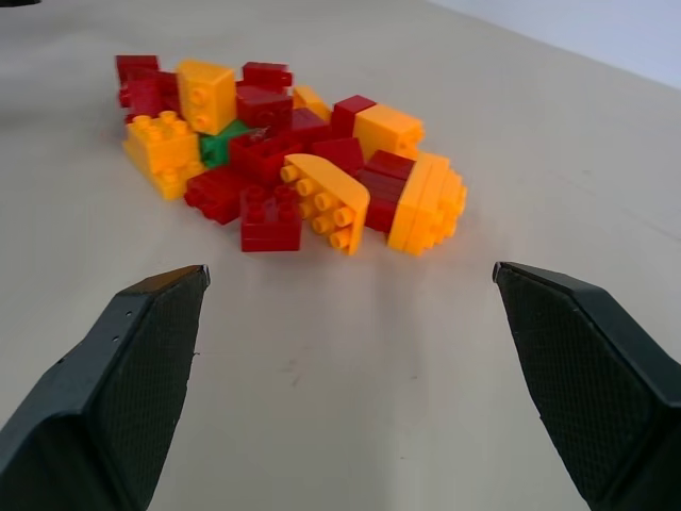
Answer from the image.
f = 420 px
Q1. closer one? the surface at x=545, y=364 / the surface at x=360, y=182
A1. surface at x=545, y=364

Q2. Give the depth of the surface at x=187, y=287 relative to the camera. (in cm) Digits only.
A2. 8.9

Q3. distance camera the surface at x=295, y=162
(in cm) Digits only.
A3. 22.3

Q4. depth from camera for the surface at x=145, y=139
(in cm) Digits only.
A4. 23.1

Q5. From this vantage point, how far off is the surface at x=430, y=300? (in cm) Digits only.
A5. 21.3

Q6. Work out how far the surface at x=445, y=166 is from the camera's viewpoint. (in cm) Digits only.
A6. 24.1

